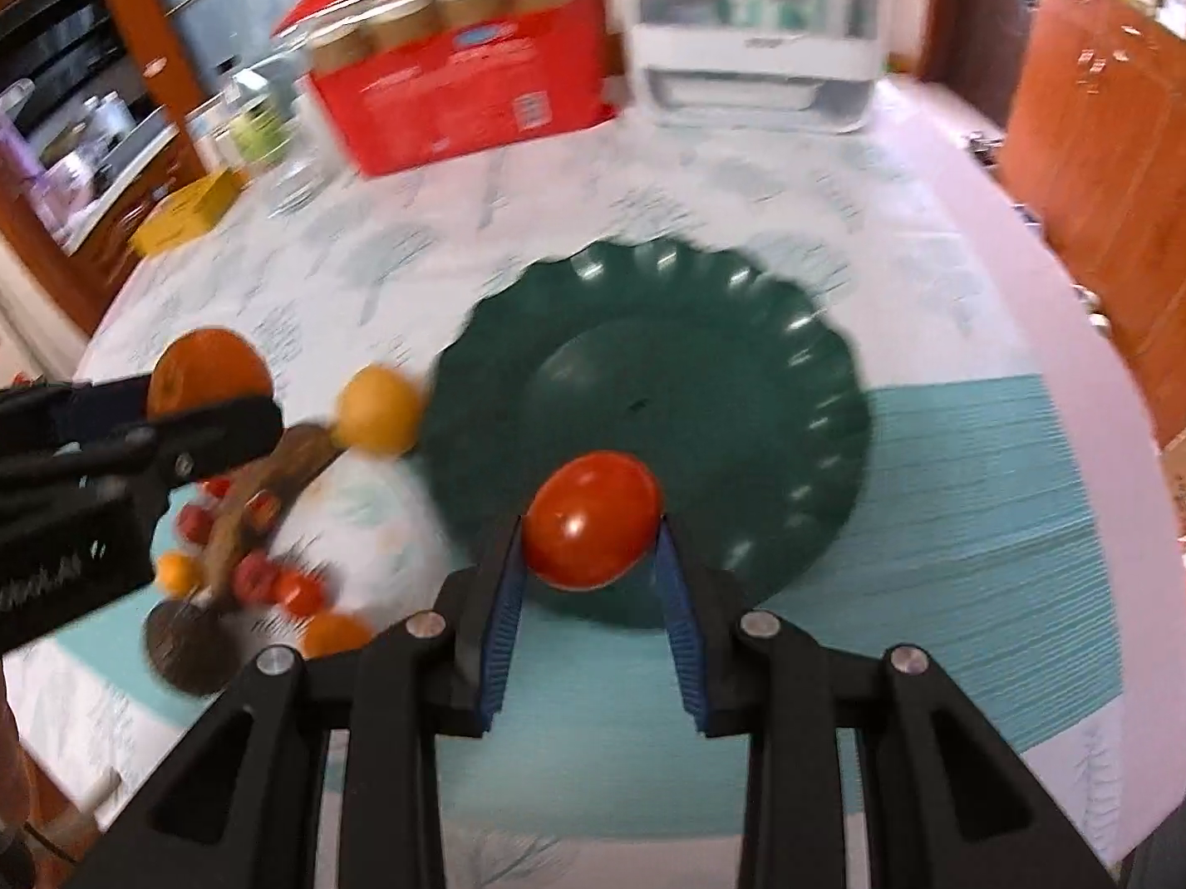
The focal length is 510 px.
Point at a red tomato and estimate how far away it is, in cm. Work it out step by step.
Pixel: (590, 523)
Opposite edges: (537, 575), (645, 467)
Size in pixels = √((645 − 537)² + (575 − 467)²) = 153 px
True size ≈ 3.5 cm
Depth = focal length × true size / size in pixels = 510 × 3.5 / 153 = 11.7 cm
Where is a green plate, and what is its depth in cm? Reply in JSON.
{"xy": [701, 365], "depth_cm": 28.5}
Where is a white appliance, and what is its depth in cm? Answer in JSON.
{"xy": [715, 31], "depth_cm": 35.3}
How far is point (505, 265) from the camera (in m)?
0.372
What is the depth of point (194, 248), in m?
0.511
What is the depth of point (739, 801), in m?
0.165
